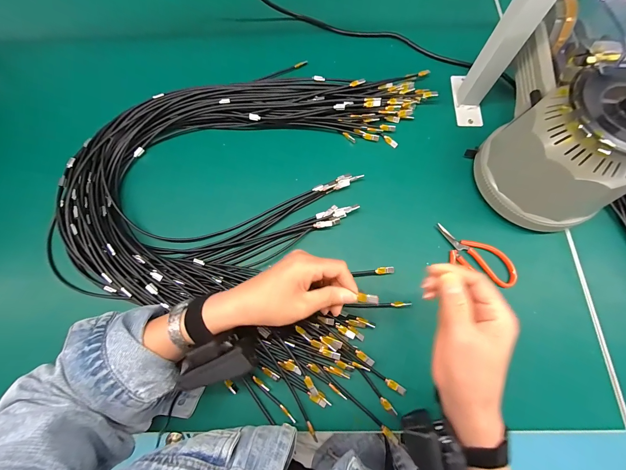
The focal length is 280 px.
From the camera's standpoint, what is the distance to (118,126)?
0.42 m

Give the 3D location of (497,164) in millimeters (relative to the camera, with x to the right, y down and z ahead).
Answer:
(243, -92, 365)

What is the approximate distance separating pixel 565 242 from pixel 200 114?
563 millimetres

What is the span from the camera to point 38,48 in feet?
2.18

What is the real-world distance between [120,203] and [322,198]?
0.977 feet

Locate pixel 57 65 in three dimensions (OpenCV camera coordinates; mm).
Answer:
(-658, -436, 716)

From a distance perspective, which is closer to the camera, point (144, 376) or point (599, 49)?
point (144, 376)

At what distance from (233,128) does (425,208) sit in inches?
12.77

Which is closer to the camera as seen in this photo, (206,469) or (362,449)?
(206,469)

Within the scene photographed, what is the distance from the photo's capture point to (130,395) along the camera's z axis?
26.0 cm

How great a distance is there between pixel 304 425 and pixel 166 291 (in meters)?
0.23

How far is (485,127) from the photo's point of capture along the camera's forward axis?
0.43 m

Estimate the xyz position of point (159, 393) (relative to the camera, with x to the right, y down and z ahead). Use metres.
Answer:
(-0.148, 0.152, 0.268)

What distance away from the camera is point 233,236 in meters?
0.40

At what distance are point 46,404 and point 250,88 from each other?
444 mm

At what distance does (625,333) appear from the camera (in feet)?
1.20

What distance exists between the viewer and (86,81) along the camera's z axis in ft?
2.60

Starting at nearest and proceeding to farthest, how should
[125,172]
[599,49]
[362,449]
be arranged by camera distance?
[599,49], [362,449], [125,172]

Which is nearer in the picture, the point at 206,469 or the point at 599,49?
the point at 206,469

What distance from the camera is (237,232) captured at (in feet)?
1.31

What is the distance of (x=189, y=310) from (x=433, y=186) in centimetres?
35.9

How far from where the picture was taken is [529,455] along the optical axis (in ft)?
5.04

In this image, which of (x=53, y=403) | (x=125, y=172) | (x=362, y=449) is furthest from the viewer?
(x=125, y=172)
